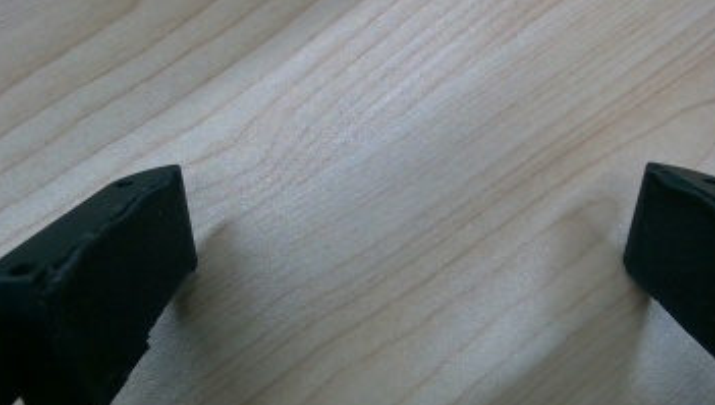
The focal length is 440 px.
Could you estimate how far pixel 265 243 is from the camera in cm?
9.9

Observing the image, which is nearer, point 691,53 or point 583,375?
point 583,375

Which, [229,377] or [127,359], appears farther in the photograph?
[229,377]

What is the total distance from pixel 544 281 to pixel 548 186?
0.023 metres

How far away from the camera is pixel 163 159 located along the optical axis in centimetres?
10.7

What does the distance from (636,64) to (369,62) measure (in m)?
0.071

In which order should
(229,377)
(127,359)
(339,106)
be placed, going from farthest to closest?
(339,106) → (229,377) → (127,359)

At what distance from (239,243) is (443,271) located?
45 mm

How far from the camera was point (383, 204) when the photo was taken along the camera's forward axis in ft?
0.332

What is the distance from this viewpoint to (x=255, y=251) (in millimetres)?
99

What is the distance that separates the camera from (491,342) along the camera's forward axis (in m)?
0.090

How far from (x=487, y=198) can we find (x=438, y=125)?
22mm

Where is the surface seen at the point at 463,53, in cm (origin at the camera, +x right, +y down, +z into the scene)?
(2.8, -4.0, 11.5)

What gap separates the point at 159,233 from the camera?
0.076m

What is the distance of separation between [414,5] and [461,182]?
0.055 metres

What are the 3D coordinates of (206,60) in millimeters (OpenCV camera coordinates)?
(-39, -38, 117)

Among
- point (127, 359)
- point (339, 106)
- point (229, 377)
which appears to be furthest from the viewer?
point (339, 106)

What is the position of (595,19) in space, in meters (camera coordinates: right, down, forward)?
(0.067, -0.051, 0.118)

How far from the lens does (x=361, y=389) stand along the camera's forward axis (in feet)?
0.287

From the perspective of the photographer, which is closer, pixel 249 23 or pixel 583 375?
pixel 583 375

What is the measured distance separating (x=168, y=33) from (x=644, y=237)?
0.124 m

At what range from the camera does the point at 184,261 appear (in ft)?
0.289

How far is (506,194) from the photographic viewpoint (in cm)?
10.1
